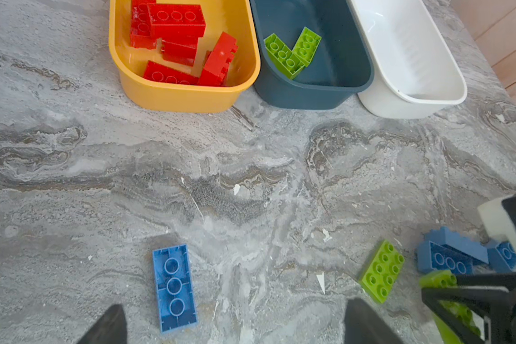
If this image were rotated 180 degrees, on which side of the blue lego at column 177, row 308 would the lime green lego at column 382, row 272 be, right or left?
left
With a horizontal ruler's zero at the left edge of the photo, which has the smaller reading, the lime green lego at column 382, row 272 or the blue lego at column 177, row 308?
the blue lego
